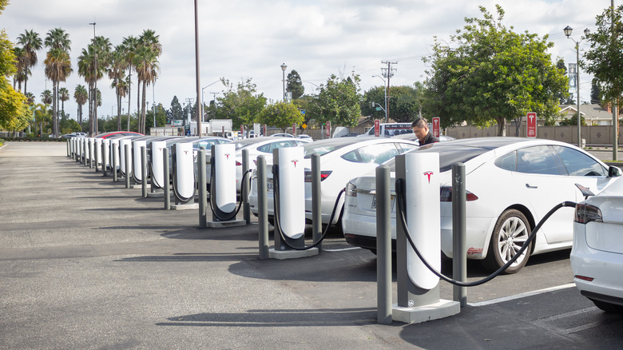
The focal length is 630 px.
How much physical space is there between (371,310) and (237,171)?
27.5ft

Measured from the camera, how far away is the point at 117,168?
23.3 metres

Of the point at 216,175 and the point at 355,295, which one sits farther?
the point at 216,175

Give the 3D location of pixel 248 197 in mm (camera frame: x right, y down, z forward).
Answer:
(-1031, 374, 10297)

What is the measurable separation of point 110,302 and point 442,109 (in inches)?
1146

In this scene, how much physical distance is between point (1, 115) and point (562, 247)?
33666 millimetres

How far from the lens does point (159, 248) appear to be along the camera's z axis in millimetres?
8992

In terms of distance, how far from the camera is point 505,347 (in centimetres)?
455

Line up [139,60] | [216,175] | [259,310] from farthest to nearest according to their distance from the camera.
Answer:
[139,60] > [216,175] > [259,310]

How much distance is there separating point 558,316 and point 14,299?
5.06 meters

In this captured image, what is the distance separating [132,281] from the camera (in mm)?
6852

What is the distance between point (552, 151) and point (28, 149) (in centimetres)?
5938

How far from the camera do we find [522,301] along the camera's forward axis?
225 inches

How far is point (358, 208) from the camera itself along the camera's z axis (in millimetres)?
7102

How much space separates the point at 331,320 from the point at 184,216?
7.65 metres

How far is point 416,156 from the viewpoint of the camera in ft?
17.1

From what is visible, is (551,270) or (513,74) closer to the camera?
(551,270)

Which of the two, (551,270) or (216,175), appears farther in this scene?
(216,175)

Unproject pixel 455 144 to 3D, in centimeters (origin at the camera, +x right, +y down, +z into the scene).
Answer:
(179, -38, 775)

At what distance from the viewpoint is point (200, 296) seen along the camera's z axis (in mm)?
6184

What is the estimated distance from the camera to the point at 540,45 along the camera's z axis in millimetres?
29391

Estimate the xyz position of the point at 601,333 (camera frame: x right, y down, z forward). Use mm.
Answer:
(2231, 1218, 4809)

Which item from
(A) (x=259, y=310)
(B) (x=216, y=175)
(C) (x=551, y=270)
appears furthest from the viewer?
(B) (x=216, y=175)
